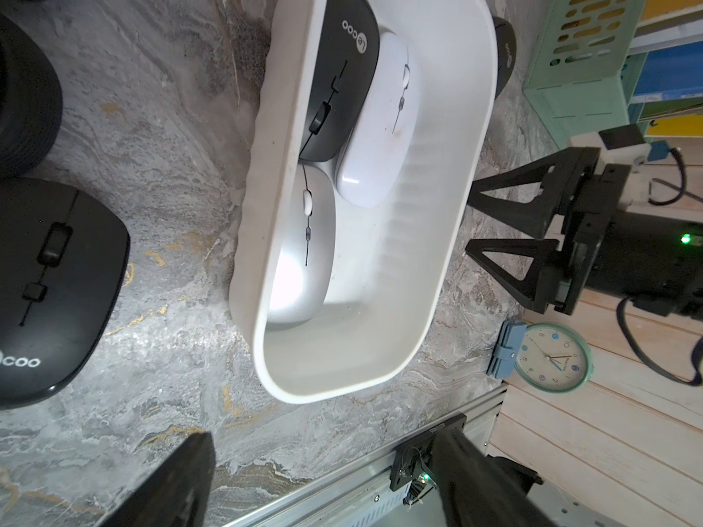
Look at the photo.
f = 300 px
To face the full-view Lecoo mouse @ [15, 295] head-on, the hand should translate 0.120 m left and 0.028 m up.
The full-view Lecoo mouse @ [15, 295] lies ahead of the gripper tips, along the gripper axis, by 0.037 m.
